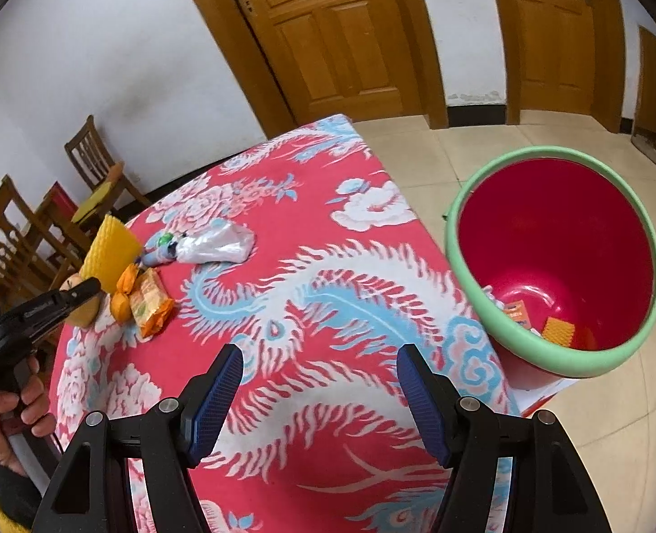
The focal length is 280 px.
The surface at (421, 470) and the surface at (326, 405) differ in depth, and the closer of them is the surface at (421, 470).
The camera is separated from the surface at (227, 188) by 34.1 cm.
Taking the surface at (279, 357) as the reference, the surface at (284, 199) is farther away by 10.6 cm.
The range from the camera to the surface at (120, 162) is 130.5 cm.
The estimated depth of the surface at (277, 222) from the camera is 25.7 cm.
